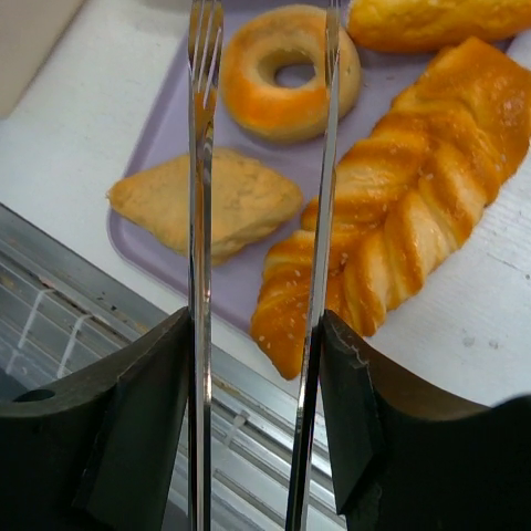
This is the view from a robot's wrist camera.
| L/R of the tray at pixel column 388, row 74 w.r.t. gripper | right |
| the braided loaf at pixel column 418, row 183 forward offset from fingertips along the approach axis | 11.9 cm |
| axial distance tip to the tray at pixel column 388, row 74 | 21.0 cm |
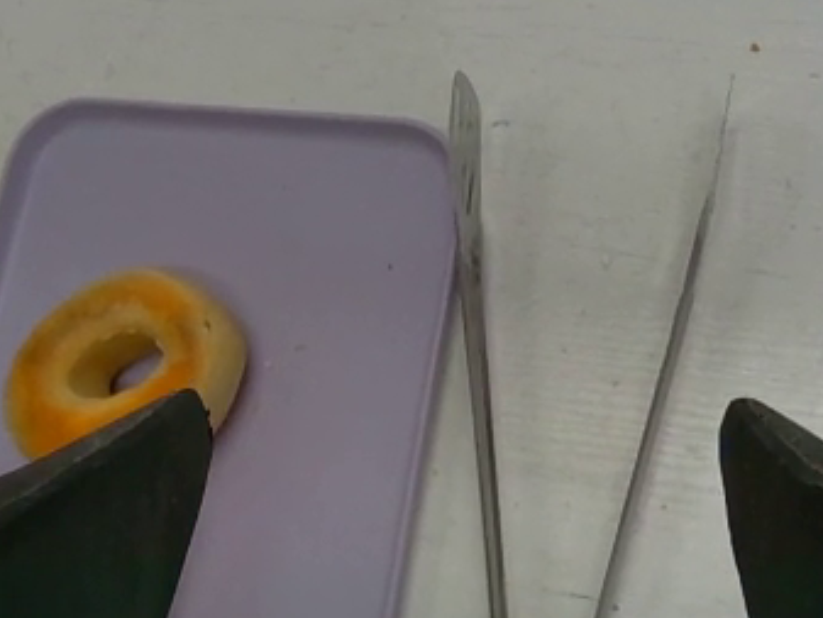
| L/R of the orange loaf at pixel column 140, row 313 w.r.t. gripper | left |
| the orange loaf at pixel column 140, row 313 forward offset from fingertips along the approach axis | 15.4 cm |
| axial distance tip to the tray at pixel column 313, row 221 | 20.8 cm |
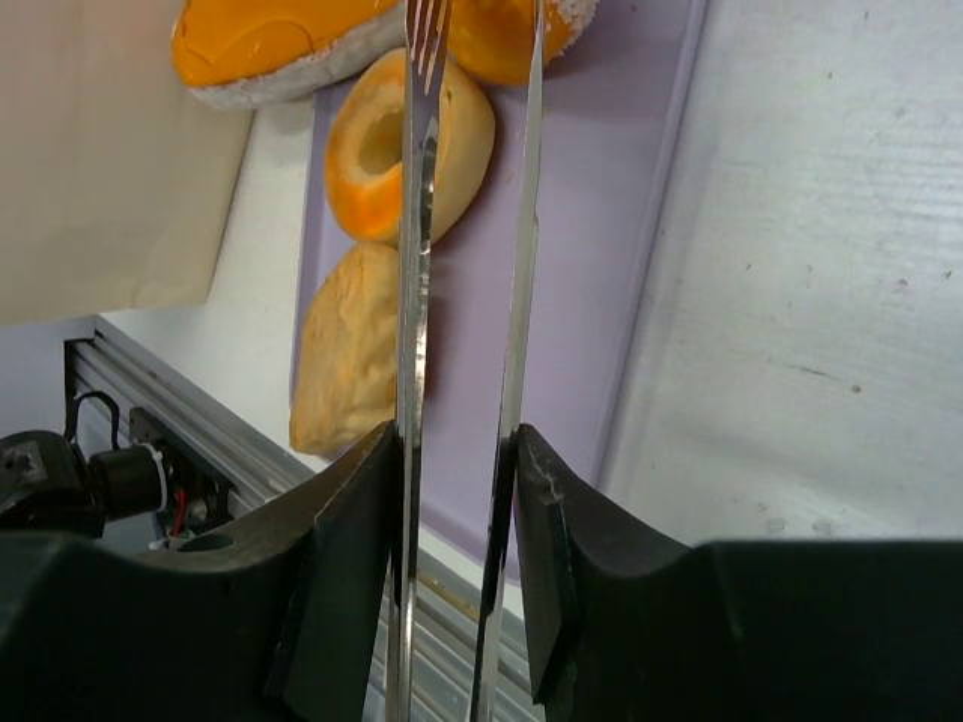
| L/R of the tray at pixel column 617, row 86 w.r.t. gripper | right |
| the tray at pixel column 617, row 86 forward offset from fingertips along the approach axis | 14.7 cm |
